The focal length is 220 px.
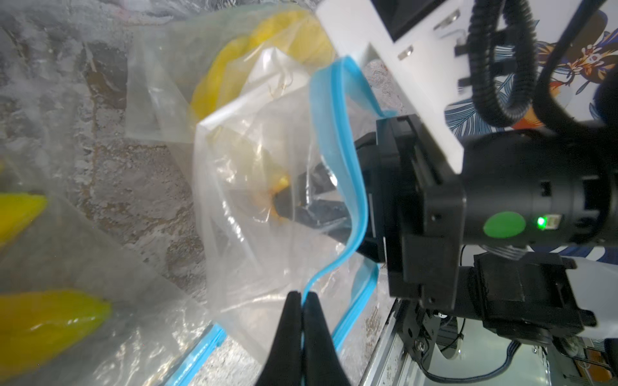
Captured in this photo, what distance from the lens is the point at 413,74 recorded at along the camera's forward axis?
9.1cm

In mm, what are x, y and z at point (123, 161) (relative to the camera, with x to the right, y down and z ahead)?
(-128, -13, 152)

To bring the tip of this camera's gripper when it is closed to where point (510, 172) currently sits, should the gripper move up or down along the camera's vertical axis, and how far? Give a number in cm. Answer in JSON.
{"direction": "up", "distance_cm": 5.5}

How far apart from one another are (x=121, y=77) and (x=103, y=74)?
0.40 inches

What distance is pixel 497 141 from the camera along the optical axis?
0.107 meters

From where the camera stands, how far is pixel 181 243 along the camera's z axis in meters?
0.161

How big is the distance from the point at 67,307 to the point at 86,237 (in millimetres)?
44

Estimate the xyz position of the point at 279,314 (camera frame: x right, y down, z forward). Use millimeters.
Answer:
(-22, 106, 185)

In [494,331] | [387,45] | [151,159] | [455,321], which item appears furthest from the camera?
[455,321]

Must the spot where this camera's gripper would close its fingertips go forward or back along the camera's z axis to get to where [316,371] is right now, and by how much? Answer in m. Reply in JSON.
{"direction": "back", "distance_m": 0.038}

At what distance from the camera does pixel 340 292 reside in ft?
0.784

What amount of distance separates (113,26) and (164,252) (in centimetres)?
17.0

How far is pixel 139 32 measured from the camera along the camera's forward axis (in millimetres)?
181

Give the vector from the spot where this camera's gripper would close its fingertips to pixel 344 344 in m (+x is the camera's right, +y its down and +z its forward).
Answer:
(0.041, 0.108, 0.130)

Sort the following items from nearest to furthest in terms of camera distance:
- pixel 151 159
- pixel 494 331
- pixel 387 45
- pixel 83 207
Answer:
pixel 387 45, pixel 83 207, pixel 151 159, pixel 494 331

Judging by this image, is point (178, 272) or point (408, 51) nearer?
point (408, 51)

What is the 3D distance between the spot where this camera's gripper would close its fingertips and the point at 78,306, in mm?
111

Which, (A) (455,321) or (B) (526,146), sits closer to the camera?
(B) (526,146)

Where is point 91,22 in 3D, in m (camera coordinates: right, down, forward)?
(-0.161, -0.113, 0.162)

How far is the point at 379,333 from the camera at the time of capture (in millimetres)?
260

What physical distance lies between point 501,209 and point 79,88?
260 mm

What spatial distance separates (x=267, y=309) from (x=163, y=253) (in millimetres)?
91

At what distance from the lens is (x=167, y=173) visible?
0.167 meters

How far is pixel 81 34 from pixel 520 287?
0.475 metres

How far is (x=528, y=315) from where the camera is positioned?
23.7cm

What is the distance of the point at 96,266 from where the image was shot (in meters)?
0.131

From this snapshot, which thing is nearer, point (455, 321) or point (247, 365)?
point (247, 365)
